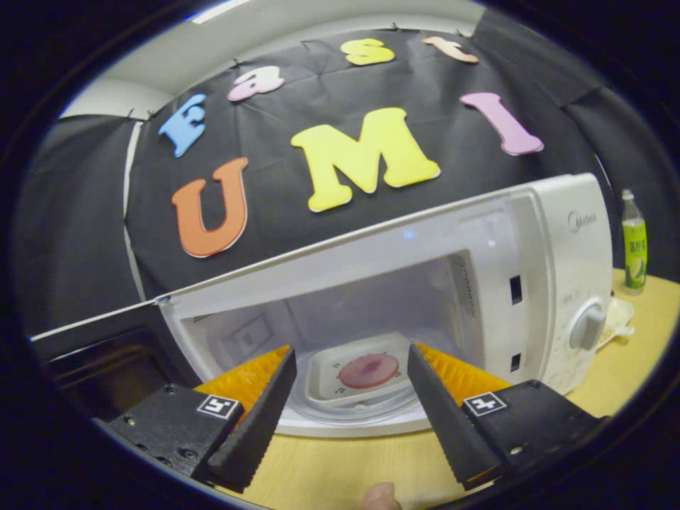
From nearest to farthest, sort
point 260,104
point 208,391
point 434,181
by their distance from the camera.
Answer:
point 208,391
point 434,181
point 260,104

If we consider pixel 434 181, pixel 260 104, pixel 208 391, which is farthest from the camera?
pixel 260 104

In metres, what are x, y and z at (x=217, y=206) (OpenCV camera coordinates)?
(-0.341, -0.155, 0.557)

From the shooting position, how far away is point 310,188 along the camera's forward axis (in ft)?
1.788

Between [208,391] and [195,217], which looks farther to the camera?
[195,217]

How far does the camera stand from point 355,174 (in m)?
0.517

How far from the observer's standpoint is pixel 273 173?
55.4 cm

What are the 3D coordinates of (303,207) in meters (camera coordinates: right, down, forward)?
(-0.090, -0.132, 0.545)

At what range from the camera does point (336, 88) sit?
545mm

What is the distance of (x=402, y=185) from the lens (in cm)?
49.1

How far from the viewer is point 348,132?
1.738 feet

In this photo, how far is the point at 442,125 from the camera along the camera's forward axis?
1.480 feet

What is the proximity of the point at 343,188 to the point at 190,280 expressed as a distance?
498 mm

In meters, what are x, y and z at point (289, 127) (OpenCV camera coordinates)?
(-0.150, -0.429, 0.561)

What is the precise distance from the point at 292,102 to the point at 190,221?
0.528 m

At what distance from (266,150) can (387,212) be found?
0.393 m

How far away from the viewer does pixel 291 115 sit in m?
0.563

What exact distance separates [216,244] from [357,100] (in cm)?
63.4

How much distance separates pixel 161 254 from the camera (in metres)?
0.518

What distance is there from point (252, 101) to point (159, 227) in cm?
55.6

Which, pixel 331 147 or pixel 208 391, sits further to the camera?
pixel 331 147

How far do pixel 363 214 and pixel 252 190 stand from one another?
0.303m
